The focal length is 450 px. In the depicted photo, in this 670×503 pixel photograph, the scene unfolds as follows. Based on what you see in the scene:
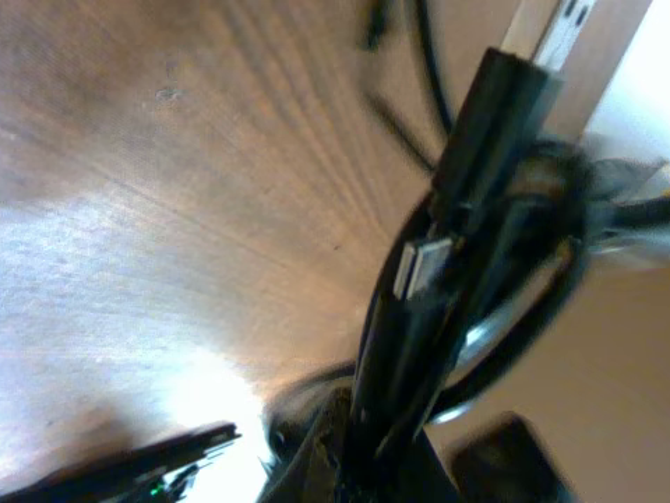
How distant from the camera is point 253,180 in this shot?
24.8cm

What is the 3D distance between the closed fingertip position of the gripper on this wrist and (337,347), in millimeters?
620

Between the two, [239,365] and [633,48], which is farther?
[633,48]

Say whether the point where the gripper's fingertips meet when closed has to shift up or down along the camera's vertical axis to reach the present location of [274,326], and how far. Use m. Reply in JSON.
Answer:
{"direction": "down", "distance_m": 0.038}

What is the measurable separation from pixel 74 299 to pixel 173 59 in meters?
0.129

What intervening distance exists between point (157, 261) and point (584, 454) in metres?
0.874

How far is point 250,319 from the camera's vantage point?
0.391 meters

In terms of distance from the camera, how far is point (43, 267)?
0.199m

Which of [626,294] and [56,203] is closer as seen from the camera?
[56,203]

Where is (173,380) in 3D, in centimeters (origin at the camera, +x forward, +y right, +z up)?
(38.0, -13.0, -10.5)

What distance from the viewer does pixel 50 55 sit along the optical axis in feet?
0.455

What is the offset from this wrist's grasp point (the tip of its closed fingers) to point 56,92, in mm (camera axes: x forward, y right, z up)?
(53, -94, 83)

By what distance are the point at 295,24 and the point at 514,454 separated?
0.673 ft

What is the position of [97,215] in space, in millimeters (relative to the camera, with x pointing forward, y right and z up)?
(197, -98, 15)

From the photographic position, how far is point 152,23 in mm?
150

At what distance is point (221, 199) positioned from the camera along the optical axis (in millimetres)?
241

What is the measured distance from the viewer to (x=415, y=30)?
0.238 m

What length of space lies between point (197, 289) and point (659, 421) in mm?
884

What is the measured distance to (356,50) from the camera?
22.1 cm

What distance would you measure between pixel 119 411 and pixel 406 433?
0.342 metres

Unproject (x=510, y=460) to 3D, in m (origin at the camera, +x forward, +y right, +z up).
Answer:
(0.191, 0.077, -0.091)

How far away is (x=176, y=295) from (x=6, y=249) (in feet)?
0.363

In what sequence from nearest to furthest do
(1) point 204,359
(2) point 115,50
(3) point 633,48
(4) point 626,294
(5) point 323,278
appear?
(2) point 115,50, (1) point 204,359, (5) point 323,278, (3) point 633,48, (4) point 626,294

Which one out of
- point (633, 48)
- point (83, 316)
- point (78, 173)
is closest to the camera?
point (78, 173)

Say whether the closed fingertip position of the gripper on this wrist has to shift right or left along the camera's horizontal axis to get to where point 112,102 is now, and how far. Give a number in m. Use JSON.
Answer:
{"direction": "left", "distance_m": 0.084}

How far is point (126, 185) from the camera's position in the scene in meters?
0.194
